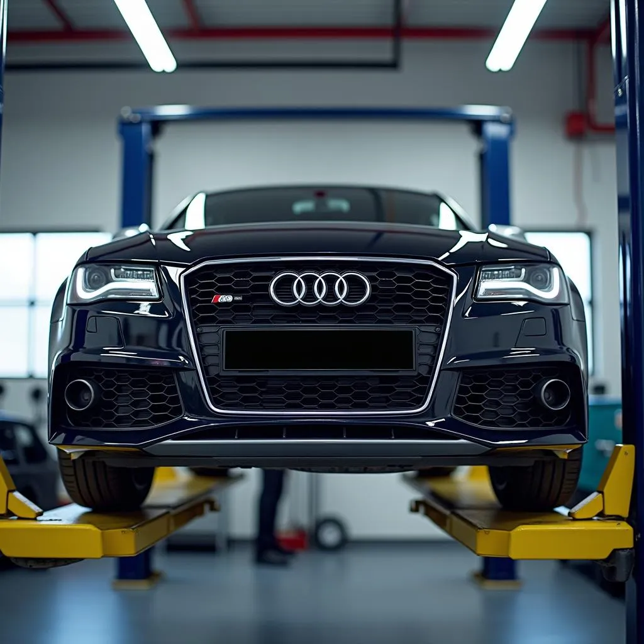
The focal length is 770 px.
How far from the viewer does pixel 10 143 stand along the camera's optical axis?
905cm

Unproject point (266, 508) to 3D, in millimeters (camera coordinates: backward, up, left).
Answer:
(-6395, -1554, 459)

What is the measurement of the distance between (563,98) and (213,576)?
260 inches

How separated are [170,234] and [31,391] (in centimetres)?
662

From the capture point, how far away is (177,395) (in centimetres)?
228

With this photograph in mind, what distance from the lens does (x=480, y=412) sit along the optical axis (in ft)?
7.55

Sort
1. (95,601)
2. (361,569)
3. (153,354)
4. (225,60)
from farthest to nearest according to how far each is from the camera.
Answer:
(225,60)
(361,569)
(95,601)
(153,354)

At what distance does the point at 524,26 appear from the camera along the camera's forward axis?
3.98 meters

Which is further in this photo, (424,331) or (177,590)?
(177,590)

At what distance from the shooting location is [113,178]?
892cm

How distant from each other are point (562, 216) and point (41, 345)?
6.16m

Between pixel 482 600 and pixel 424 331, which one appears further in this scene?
pixel 482 600

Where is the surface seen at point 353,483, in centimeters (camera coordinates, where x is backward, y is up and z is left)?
(-832, -176, -34)

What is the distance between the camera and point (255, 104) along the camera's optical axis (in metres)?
8.84

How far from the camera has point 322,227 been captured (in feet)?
8.19

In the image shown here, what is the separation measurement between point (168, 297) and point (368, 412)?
0.70 meters

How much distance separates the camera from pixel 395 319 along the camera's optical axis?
2.34m

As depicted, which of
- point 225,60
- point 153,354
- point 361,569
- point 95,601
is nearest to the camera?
point 153,354

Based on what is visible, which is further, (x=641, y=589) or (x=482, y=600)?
(x=482, y=600)

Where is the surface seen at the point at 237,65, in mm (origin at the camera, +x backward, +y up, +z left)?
(-7383, 2466, 814)

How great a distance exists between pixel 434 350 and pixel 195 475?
3.33 meters

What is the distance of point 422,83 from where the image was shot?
894 cm

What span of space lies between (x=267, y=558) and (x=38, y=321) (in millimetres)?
4128
